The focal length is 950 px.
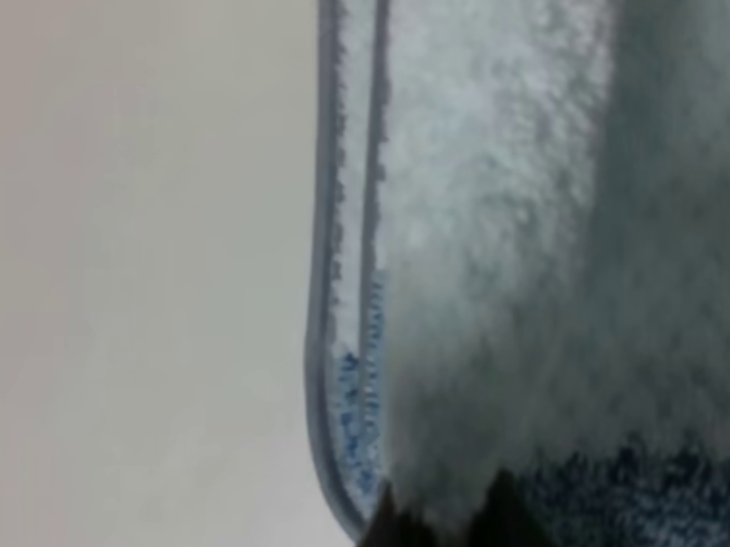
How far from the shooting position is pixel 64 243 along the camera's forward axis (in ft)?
0.785

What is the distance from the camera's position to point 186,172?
0.729ft

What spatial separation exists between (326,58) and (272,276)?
5.0cm

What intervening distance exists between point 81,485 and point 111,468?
0.011m

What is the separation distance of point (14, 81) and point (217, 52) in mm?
57

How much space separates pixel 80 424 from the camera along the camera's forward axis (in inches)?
9.68

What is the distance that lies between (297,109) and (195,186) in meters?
0.032

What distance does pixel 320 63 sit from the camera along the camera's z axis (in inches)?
8.03

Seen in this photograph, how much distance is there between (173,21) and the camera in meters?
0.218

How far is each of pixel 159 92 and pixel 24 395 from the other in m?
0.089

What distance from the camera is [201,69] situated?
0.711 feet

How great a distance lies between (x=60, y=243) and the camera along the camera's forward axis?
0.240m

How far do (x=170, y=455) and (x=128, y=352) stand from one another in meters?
0.027

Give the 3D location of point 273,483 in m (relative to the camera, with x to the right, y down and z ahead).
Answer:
(-0.022, 0.050, 0.226)

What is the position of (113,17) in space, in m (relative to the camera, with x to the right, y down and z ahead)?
(-0.058, -0.059, 0.224)

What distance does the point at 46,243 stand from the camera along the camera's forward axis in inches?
9.51

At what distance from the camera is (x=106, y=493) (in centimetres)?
24.6

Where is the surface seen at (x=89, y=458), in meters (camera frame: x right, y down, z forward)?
(-0.071, 0.048, 0.246)
